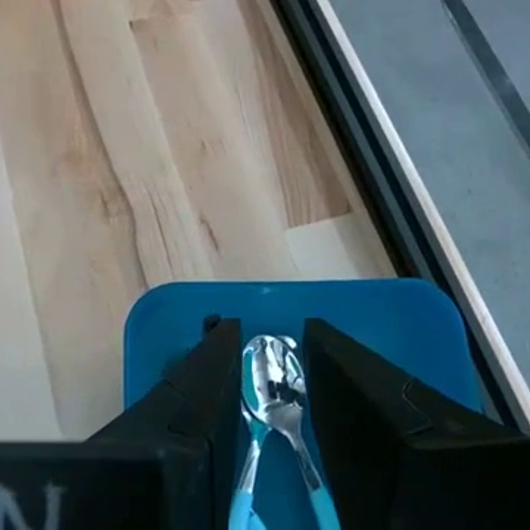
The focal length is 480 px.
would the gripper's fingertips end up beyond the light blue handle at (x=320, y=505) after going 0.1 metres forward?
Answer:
yes
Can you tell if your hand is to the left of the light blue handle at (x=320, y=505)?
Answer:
yes
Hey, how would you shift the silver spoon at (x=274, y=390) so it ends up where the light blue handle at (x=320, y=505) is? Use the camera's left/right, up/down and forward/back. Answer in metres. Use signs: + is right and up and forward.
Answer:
0.020, -0.049, -0.003
